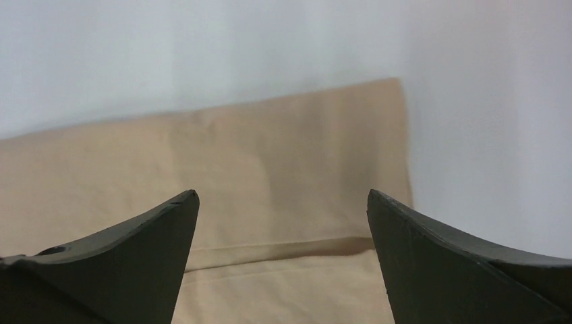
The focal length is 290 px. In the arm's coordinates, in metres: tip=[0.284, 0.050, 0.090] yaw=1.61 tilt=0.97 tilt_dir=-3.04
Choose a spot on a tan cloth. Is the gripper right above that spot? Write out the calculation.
Tan cloth: at (282, 160)
Spot straight below the gripper: (293, 193)
Error right in the picture ≈ -0.008 m
Error up in the picture ≈ 0.025 m
Picture right, in the arm's axes = (cos(yaw), sin(yaw)) = (cos(1.61), sin(1.61)) = (-0.039, 0.999)
Picture up, in the arm's axes = (-sin(yaw), cos(yaw)) = (-0.999, -0.039)
Move = error right × picture right + error up × picture up = -0.008 × (-0.039, 0.999) + 0.025 × (-0.999, -0.039) = (-0.025, -0.009) m
New position = tip + move = (0.284, 0.050) + (-0.025, -0.009) = (0.259, 0.041) m
Distance to move = √((-0.025)² + (-0.009)²) = 0.027 m
Lined up (within 0.02 m)? 0.027 ≥ 0.02, so no
